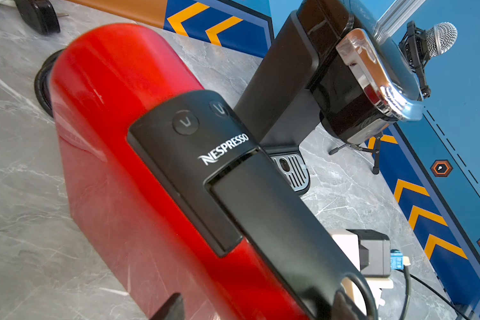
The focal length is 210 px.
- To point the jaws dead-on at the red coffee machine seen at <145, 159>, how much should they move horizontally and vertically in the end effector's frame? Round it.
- 5 cm to the left, then 5 cm up
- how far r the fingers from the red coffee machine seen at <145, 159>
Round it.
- 8 cm
